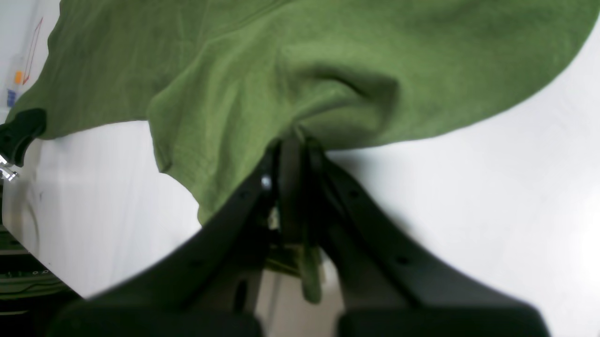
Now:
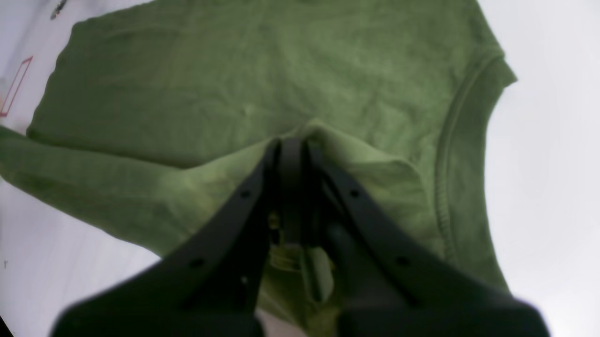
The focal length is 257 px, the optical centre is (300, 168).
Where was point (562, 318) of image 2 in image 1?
out of view
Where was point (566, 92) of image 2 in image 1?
out of view
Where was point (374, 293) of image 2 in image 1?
on the gripper
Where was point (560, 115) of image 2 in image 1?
out of view
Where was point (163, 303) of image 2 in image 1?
on the gripper
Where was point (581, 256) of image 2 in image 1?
out of view
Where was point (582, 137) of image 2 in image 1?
out of view
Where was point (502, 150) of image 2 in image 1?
out of view
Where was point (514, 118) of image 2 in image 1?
out of view
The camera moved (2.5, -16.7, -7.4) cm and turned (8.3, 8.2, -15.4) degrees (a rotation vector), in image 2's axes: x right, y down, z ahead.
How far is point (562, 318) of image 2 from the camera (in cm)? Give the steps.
Same point in image 1: out of view, so can't triangulate
Estimated depth ≈ 13.5 cm
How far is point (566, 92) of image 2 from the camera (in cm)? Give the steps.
Same point in image 1: out of view, so can't triangulate
Estimated depth ≈ 16.1 cm
